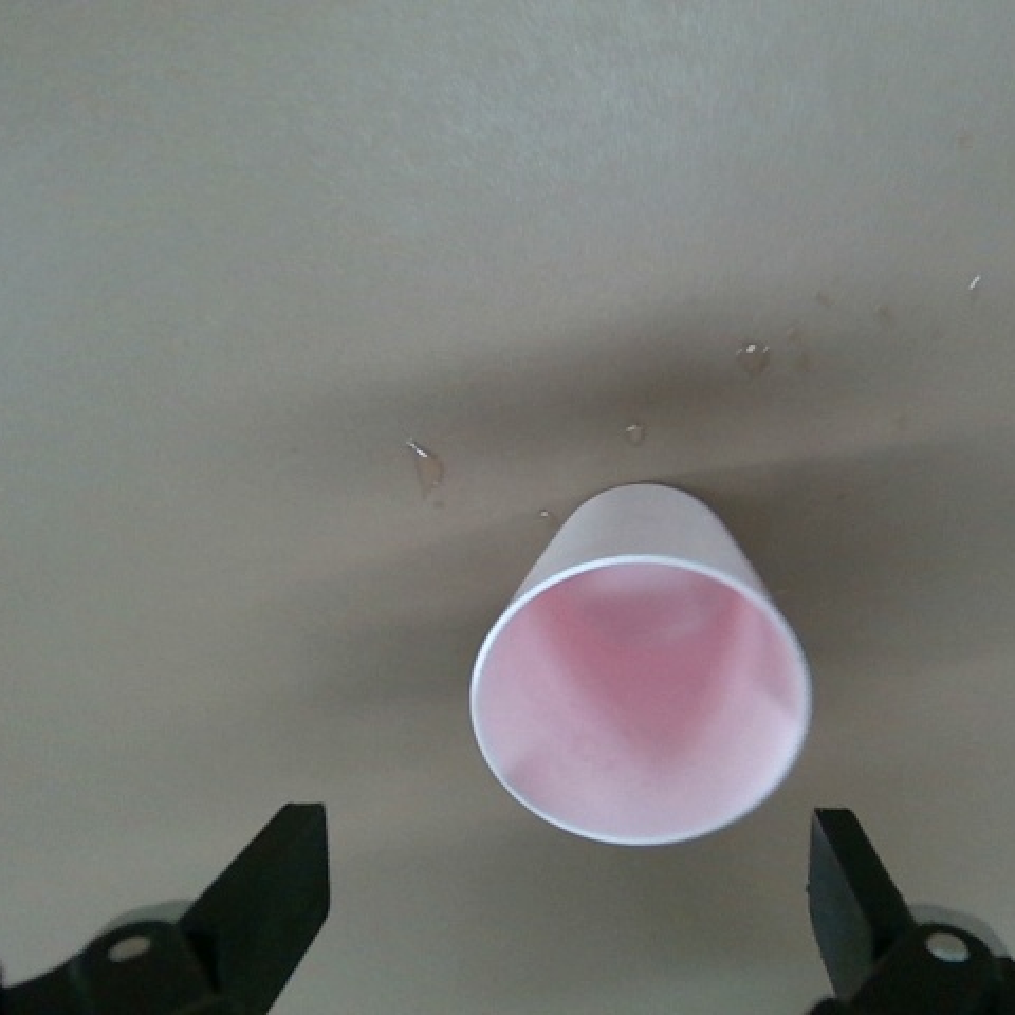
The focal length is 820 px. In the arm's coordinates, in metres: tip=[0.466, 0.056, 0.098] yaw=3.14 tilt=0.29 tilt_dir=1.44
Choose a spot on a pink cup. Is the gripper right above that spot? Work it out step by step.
Pink cup: pixel (624, 614)
Going straight down, the gripper lands at: (602, 592)
Gap right in the image ~ 0.007 m
Gap up in the image ~ -0.008 m
Image right, in the arm's axes = (cos(yaw), sin(yaw)) = (cos(3.14), sin(3.14)) = (-1.000, 0.002)
Image up, in the arm's axes = (-sin(yaw), cos(yaw)) = (-0.002, -1.000)
Move = gap right * image right + gap up * image up = 0.007 * (-1.000, 0.002) + (-0.008) * (-0.002, -1.000) = (-0.007, 0.008) m
Goal = tip + move = (0.466, 0.056) + (-0.007, 0.008) = (0.459, 0.064) m
Distance to move = sqrt((-0.007)**2 + 0.008**2) = 0.011 m
Lined up (within 0.02 m)? 0.011 < 0.02, so yes
